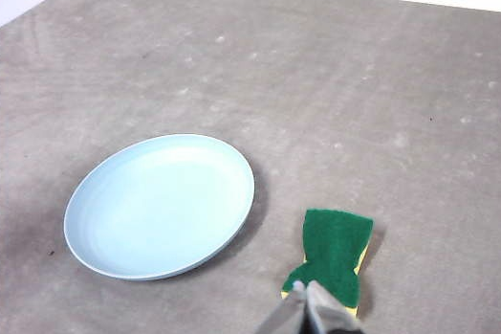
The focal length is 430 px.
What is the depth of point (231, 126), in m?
0.569
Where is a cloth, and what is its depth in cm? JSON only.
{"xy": [335, 256], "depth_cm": 38.9}
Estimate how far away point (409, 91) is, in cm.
58.3
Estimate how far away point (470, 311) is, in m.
0.382
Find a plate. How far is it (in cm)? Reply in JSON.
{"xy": [161, 204], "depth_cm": 48.4}
